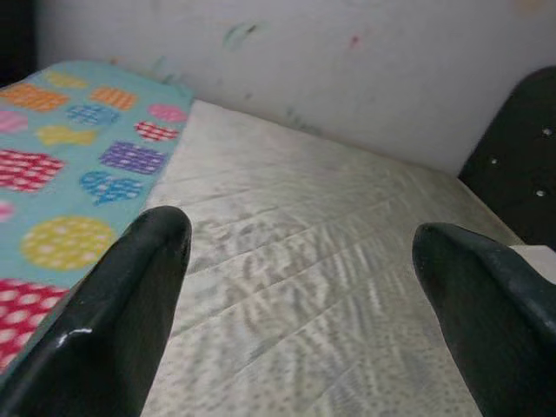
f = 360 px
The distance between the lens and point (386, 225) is 40.1 in.
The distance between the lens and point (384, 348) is 24.3 in.
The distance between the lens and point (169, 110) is 46.2 in.
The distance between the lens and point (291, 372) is 20.5 in.
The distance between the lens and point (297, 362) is 21.2 in.
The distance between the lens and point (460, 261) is 3.2 in.
